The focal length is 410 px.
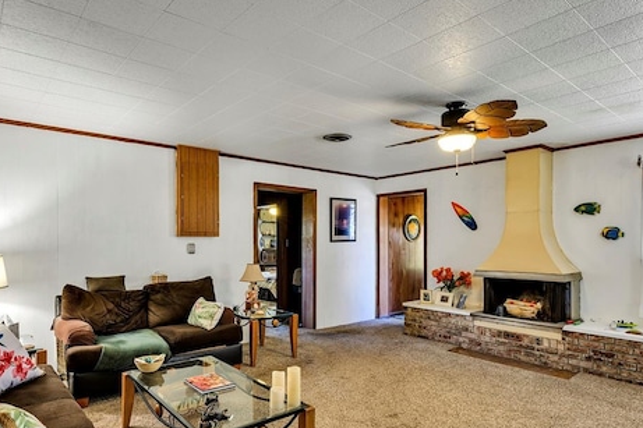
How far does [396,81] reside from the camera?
118 inches

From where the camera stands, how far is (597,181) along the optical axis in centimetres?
489

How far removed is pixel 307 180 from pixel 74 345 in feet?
12.8

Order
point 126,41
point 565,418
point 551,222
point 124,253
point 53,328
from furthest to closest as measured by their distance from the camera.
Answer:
point 551,222, point 124,253, point 53,328, point 565,418, point 126,41

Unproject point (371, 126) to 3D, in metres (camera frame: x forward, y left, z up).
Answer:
(4.09, -0.47, 0.84)

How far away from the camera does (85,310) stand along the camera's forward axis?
142 inches

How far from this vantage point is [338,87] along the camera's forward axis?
3.09 m

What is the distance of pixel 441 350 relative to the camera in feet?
16.5

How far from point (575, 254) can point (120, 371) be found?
502cm

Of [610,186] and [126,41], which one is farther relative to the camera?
[610,186]

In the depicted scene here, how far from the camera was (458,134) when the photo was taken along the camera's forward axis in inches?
125

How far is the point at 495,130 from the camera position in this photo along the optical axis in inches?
127

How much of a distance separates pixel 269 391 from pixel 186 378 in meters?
0.68

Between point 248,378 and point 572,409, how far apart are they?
2.61 metres

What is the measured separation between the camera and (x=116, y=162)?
4414 millimetres

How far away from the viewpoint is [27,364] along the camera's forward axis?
243cm

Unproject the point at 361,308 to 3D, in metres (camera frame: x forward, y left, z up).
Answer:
(6.82, -0.66, -1.60)

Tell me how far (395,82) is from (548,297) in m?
3.33

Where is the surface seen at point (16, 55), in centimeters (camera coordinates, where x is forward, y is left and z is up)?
(247, 188, 97)

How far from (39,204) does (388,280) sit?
5.37m

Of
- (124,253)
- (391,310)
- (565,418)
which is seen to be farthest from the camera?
(391,310)

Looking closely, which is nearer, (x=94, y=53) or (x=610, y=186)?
(x=94, y=53)

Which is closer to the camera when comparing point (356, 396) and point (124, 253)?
point (356, 396)
